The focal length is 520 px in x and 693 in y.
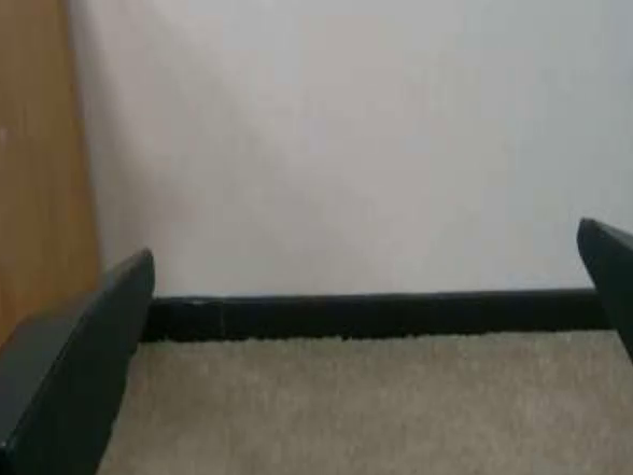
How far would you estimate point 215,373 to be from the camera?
0.696 meters

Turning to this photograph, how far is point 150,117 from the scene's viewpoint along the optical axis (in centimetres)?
62.8

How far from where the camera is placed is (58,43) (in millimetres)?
564

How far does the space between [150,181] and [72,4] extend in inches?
6.89

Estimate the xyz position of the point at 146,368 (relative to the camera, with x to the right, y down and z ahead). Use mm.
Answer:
(-223, 129, 705)

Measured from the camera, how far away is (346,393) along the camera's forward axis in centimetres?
66.6

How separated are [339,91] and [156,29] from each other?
0.215 meters

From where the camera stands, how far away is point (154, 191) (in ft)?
2.173

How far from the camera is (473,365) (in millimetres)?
690

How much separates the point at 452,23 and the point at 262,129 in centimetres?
23.8

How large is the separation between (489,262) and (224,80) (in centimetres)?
37.5

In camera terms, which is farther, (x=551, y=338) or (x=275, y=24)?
(x=551, y=338)

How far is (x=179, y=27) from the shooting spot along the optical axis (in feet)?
1.930

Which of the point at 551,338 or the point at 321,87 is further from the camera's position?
the point at 551,338

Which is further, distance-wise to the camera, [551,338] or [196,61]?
[551,338]

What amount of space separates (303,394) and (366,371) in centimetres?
8.7

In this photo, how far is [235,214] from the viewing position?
670 mm

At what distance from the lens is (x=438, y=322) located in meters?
0.705

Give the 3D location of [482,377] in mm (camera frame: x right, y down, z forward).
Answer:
(215, 135, 681)

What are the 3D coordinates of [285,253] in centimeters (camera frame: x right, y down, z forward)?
(-3.9, 1.5, 68.6)

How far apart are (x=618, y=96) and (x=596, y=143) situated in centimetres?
4.7
